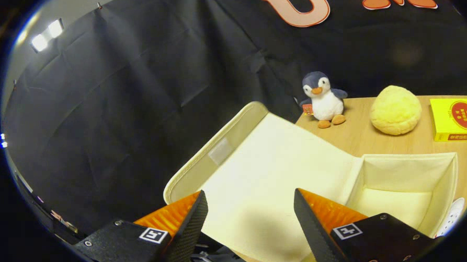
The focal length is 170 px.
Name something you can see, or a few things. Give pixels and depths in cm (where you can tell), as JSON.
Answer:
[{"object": "plush penguin", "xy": [323, 101], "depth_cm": 53.3}, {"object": "table", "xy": [362, 137], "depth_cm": 43.8}, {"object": "yellow carton", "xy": [460, 120]}, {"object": "cream fabric storage box", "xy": [451, 173]}, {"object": "round yellow plush", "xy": [395, 110], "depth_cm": 29.7}]

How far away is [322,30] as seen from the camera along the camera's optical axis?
55.1 centimetres

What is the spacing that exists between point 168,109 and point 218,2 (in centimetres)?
82.2

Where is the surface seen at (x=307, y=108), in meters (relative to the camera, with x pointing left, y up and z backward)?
(-0.295, 0.103, -0.639)

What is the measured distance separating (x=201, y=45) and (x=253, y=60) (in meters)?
0.319

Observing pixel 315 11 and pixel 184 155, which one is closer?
pixel 315 11

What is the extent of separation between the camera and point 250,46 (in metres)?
0.889

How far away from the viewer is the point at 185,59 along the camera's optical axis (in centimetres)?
79.4

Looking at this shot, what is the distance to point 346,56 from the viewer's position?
568 millimetres

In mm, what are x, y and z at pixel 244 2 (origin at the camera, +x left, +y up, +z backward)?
(-38, 806, -681)

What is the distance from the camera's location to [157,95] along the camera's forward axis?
750 mm

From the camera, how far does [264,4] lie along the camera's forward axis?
629mm

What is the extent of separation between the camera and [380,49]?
40.4 cm

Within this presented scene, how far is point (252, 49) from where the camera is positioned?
89.6cm

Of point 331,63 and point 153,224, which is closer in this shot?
point 153,224

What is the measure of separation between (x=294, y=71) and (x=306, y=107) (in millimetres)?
356

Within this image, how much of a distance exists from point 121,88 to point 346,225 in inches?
34.84

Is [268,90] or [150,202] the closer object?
[150,202]
